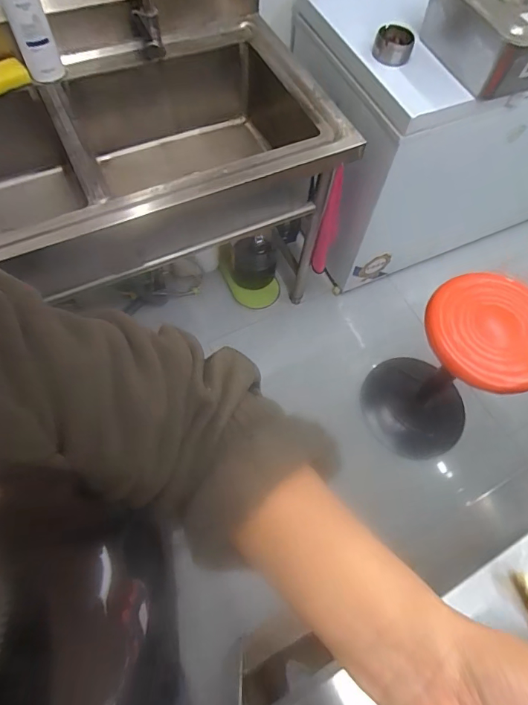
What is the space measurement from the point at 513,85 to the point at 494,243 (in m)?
0.93

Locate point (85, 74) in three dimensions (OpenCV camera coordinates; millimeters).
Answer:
(-423, -663, 1006)

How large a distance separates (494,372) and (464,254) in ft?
3.21

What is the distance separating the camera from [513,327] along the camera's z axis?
0.99 m

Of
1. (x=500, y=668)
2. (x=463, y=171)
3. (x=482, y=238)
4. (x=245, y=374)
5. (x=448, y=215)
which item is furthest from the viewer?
(x=482, y=238)

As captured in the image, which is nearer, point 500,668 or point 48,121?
point 500,668

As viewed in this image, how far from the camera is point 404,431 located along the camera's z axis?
1.41m

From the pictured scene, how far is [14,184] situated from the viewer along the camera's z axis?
1.11 m

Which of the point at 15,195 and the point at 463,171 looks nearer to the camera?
the point at 15,195

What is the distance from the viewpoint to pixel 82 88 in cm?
100.2

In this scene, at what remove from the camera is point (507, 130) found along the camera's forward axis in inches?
46.10

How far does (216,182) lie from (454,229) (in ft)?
3.52

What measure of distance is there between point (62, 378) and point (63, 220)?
0.72 metres

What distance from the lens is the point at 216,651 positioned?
104.2 cm

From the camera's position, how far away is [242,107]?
1.23 metres

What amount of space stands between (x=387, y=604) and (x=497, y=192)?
1672 mm

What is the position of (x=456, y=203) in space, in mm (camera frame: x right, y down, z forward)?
(654, -507, 1411)

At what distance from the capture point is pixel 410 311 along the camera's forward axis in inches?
63.79

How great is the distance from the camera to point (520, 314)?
994 millimetres

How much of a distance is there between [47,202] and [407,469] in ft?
4.39

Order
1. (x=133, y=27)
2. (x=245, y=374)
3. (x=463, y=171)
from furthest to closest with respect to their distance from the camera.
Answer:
(x=463, y=171) > (x=133, y=27) > (x=245, y=374)

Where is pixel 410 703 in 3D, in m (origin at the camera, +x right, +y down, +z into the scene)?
(0.059, 0.141, 0.173)

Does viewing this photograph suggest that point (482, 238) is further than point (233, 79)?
Yes
